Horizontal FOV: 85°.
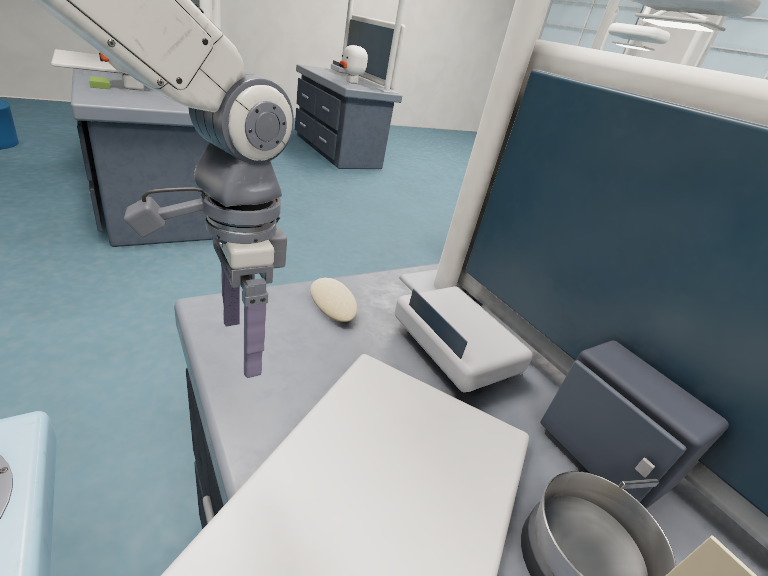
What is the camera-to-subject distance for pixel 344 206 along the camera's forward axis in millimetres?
3603

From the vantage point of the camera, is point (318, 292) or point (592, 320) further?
point (318, 292)

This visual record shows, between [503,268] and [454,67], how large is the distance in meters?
7.124

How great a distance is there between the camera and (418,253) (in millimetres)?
3101

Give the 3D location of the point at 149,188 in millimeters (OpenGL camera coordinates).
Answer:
(-1322, 561, -2353)

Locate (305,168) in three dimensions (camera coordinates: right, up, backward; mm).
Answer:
(-801, 1220, -4262)

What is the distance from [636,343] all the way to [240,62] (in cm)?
71.2

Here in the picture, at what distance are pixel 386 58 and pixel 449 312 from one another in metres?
4.111

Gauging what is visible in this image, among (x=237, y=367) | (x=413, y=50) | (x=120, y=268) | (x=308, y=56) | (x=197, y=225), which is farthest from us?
(x=413, y=50)

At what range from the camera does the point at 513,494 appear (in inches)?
24.38

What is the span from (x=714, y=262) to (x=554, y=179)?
0.299 meters

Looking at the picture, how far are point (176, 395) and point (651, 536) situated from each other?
1.610 meters

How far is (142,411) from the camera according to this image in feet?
5.128

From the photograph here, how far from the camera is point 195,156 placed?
2.382 meters

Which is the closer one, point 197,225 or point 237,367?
point 237,367

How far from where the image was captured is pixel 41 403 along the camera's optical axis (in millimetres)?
1515

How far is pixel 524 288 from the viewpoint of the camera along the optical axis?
889mm

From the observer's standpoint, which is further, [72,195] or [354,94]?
[354,94]

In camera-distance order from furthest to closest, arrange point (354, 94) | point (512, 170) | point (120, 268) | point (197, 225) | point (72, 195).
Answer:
point (354, 94) > point (72, 195) > point (197, 225) > point (120, 268) > point (512, 170)

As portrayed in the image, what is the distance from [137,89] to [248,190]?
102.90 inches

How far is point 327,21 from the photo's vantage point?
18.498 feet

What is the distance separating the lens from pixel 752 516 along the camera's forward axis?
62.0 cm

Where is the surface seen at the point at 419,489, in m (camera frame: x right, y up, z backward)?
(0.051, -0.288, -0.597)
